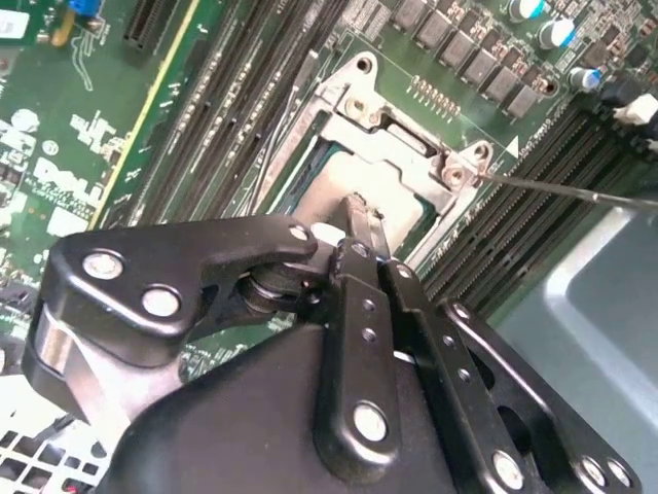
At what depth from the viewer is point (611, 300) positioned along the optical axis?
0.516ft

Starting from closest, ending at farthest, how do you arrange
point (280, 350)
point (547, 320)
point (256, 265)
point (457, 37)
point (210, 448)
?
point (210, 448), point (280, 350), point (256, 265), point (457, 37), point (547, 320)

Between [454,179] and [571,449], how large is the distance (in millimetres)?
101

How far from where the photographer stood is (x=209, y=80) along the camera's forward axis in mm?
142

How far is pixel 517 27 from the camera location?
0.141 meters

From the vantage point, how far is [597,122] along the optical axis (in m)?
0.150

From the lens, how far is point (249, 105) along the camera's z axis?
0.481ft

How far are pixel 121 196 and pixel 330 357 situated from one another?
10.6cm

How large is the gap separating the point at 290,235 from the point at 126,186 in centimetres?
7.0

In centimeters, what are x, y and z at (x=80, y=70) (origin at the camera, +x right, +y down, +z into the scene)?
(-8.7, -6.2, 14.2)

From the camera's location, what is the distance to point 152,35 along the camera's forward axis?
0.439ft

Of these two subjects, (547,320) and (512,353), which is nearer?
(512,353)

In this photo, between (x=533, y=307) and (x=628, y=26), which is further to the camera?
(x=533, y=307)

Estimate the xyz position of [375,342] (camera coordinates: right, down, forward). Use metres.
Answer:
(0.010, 0.019, 0.082)

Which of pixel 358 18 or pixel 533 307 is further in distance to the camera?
pixel 533 307

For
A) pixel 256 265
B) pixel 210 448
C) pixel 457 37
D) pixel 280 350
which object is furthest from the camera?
pixel 457 37

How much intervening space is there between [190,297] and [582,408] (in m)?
0.143

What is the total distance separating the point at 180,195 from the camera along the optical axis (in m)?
0.160

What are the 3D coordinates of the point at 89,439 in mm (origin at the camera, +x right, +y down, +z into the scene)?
(-139, 114, 235)

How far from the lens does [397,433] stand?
6.3 cm

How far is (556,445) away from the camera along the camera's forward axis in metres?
0.085

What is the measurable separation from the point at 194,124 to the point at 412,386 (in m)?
0.118

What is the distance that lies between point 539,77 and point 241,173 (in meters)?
0.117
